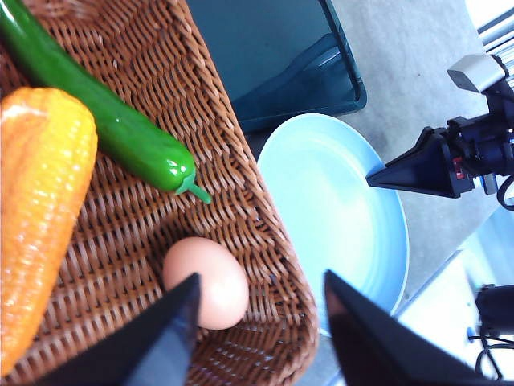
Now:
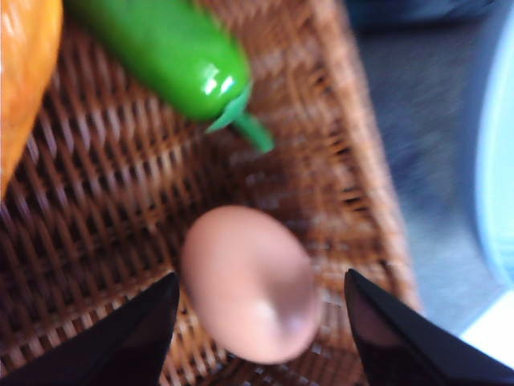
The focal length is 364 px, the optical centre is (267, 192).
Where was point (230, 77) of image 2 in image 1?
[183, 166]
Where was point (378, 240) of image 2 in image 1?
[277, 247]
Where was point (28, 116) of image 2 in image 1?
[83, 194]
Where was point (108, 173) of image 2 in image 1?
[117, 228]
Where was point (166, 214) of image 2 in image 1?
[151, 250]
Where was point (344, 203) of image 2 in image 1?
[255, 228]
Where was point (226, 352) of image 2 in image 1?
[196, 340]
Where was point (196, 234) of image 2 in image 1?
[171, 255]
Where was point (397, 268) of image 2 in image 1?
[289, 262]
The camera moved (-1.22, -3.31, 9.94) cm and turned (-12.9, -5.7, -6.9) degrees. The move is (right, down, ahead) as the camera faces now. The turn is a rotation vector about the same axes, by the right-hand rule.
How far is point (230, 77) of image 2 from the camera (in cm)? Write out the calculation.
In image 1: (183, 166)
Lens distortion: small
With the camera's turn undone = (183, 166) rotated by (12.9, 5.7, 6.9) degrees = (226, 74)
Shift in x = 226 - 230 = -4 px, too small to triangulate
Depth by eye ≈ 11.5 cm
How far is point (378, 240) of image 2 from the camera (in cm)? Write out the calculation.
In image 1: (277, 247)
Lens distortion: small
With the camera's turn undone = (277, 247) rotated by (12.9, 5.7, 6.9) degrees = (312, 168)
Shift in y = 168 - 240 = -72 px
Pixels from centre = 168 - 192 = -24 px
Depth = (focal length × move down - pixels from centre × move ahead) / shift = (364 × (-3.31) - (-24) × 9.94) / (-72) = (-1204.84 - (-238.56)) / (-72) = -966.28 / (-72) = 13.4 cm
